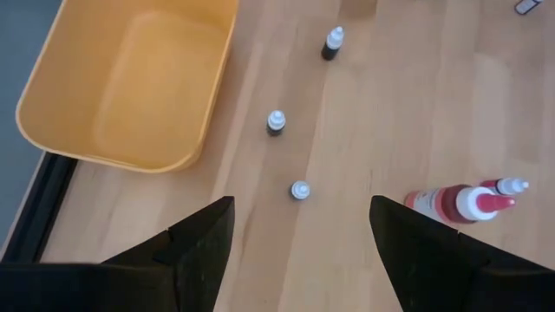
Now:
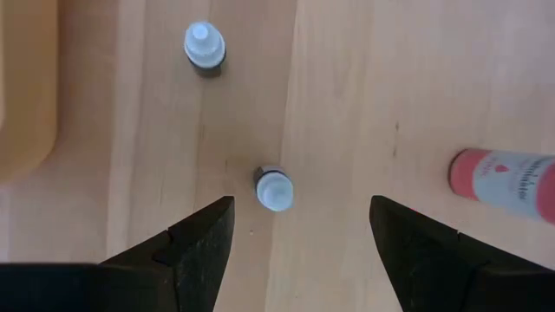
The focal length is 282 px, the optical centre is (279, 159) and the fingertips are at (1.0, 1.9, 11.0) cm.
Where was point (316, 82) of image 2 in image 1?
[327, 144]
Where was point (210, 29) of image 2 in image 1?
[281, 113]
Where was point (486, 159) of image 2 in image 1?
[420, 192]
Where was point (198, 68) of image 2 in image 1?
[270, 130]
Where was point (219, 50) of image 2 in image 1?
[283, 122]
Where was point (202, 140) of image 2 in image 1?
[265, 167]
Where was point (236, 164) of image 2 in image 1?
[280, 181]
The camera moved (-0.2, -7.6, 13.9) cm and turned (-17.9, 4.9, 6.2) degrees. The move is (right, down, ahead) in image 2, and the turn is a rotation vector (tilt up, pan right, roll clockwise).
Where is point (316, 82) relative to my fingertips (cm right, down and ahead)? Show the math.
In image 1: (327, 144)
Lens distortion: small
Corrected for the turn = (327, 144) rotated by (17.9, -4.9, -6.2) degrees = (298, 48)
Disparity in y = 48 - 82 = -34 px
Pixels from centre = 48 - 159 = -111 px
Depth = (focal length · move down - pixels from centre · move ahead) / disparity = (282 · (-7.6) - (-111) · 13.9) / (-34) = (-2143.2 - (-1542.9)) / (-34) = -600.3 / (-34) = 17.7 cm
Right of the camera = (x - centre x) · depth / focal length = (316 - 279) · 17.7 / 282 = 2.3 cm
Down from the camera = (y - centre y) · depth / focal length = (82 - 159) · 17.7 / 282 = -4.8 cm
From the fingertips = (right, down, depth) - fingertips = (2.3, -4.8, 17.7) - (1.0, 1.9, 11.0) = (1.3, -6.7, 6.7) cm
Between the fingers? no
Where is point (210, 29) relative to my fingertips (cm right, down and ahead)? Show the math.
In image 1: (281, 113)
Lens distortion: small
Corrected for the turn = (281, 113) rotated by (17.9, -4.9, -6.2) degrees = (245, 15)
Disparity in x = 245 - 210 = 35 px
Pixels from centre = 245 - 279 = -34 px
Depth = (focal length · move right - pixels from centre · move ahead) / disparity = (282 · (-0.2) - (-34) · 13.9) / 35 = (-56.4 - (-472.6)) / 35 = 416.2 / 35 = 11.9 cm
Right of the camera = (x - centre x) · depth / focal length = (210 - 279) · 11.9 / 282 = -2.9 cm
Down from the camera = (y - centre y) · depth / focal length = (29 - 159) · 11.9 / 282 = -5.5 cm
From the fingertips = (right, down, depth) - fingertips = (-2.9, -5.5, 11.9) - (1.0, 1.9, 11.0) = (-3.9, -7.4, 0.9) cm
Between the fingers? no
